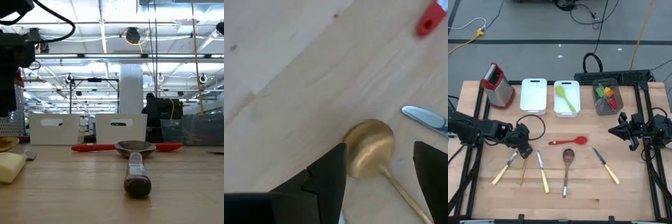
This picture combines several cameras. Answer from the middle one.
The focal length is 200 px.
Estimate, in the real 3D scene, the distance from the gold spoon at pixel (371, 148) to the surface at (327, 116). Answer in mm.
The distance from the gold spoon at pixel (371, 148) to the surface at (327, 116) is 45 mm.
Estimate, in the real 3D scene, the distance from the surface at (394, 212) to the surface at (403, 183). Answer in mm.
The distance from the surface at (394, 212) to the surface at (403, 183) is 27 mm.
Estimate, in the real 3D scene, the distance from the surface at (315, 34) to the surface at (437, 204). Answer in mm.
The distance from the surface at (315, 34) to the surface at (437, 204) is 150 mm.
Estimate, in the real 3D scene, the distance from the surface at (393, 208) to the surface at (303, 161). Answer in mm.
The distance from the surface at (393, 208) to the surface at (303, 161) is 89 mm.
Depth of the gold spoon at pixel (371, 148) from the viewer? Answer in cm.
In this image, the depth of the gold spoon at pixel (371, 148) is roughly 15.2 cm.
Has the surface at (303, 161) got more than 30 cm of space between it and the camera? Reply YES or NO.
NO
